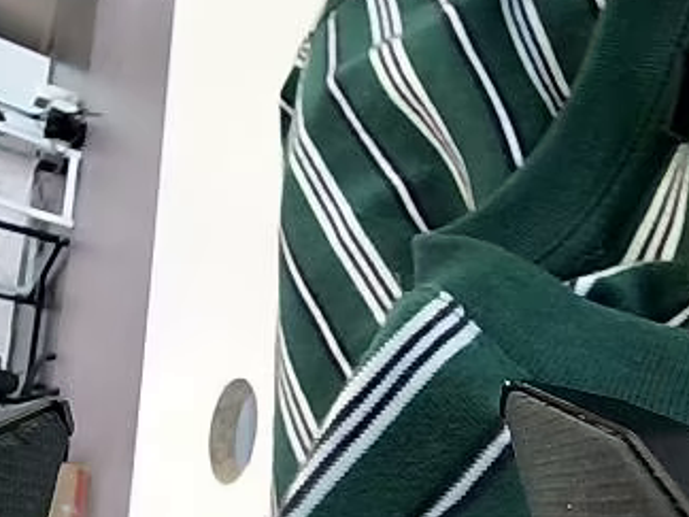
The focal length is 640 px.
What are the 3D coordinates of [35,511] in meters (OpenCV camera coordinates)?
(-0.042, 0.034, 0.078)

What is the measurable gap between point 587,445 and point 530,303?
0.164 ft

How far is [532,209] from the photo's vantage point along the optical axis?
16.4 cm

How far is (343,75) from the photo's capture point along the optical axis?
25.1 centimetres

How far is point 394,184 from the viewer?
8.55 inches

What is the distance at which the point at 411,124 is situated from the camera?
22.1 cm

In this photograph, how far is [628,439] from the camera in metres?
0.07

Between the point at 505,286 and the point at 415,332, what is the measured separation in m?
0.02

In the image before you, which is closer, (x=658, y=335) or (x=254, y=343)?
(x=658, y=335)

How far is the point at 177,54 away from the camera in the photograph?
0.52m

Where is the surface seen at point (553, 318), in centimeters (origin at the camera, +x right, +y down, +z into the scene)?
(3.8, 1.1, 12.4)

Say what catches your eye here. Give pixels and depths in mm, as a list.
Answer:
- ribbed collar [611,320]: 121 mm

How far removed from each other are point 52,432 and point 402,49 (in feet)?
0.60

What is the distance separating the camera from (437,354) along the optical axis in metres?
0.13

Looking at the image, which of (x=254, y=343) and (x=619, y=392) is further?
(x=254, y=343)

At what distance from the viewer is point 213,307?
1.191ft

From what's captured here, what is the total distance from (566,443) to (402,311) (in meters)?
0.05
